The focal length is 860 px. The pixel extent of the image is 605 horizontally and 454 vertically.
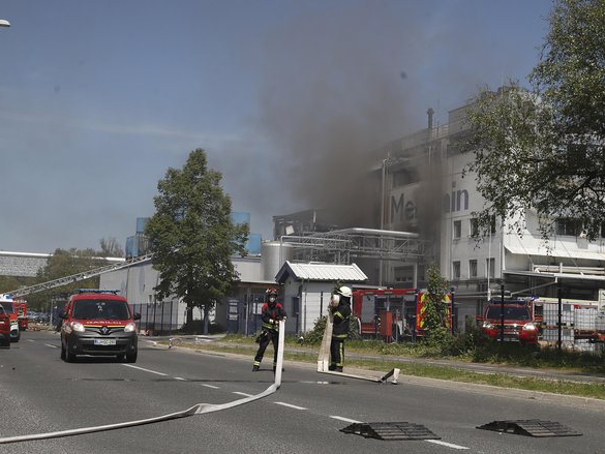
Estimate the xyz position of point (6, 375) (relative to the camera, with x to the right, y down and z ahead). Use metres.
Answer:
(-6.04, 3.04, 17.52)

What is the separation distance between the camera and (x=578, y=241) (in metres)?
64.3

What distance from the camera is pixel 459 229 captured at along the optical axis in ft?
216

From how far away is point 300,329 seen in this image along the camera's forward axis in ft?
145

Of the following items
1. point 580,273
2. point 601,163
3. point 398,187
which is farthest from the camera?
point 398,187

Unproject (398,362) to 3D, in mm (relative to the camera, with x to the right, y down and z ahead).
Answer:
(2733, 3850, 24373)

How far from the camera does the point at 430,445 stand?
8632 mm

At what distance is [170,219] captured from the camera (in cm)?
5897

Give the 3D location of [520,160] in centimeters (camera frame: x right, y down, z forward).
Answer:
(623, -189, 2447)

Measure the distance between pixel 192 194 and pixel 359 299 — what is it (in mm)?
20147

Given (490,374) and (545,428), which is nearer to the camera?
(545,428)

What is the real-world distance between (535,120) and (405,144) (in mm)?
48805

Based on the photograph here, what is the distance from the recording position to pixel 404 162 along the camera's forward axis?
72.3 m

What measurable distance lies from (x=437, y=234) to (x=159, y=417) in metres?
59.1

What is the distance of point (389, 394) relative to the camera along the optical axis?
14819 mm

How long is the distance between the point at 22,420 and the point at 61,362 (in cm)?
1261

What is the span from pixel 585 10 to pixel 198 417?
17.5m

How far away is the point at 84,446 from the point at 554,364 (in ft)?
60.4

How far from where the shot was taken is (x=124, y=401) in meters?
12.5

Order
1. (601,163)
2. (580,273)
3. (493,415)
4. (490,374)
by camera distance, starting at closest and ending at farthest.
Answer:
(493,415), (490,374), (601,163), (580,273)

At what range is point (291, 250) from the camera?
7131 centimetres

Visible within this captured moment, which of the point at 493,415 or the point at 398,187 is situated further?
the point at 398,187

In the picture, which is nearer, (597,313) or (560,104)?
(560,104)
